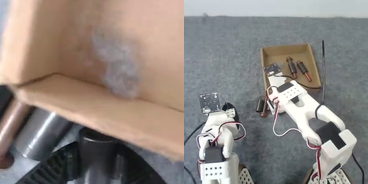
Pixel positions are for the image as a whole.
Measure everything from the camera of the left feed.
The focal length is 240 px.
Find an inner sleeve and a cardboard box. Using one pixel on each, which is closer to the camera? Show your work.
Inner sleeve: pixel (42, 134), depth ≈ 11.6 cm
Cardboard box: pixel (142, 118), depth ≈ 9.0 cm
Compare the depths: 9.0 < 11.6
Closer to the camera: cardboard box
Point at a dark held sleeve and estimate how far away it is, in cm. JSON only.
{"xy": [90, 182], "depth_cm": 11.6}
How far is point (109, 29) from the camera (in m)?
0.11
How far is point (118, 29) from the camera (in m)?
0.11
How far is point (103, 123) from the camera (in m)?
0.08
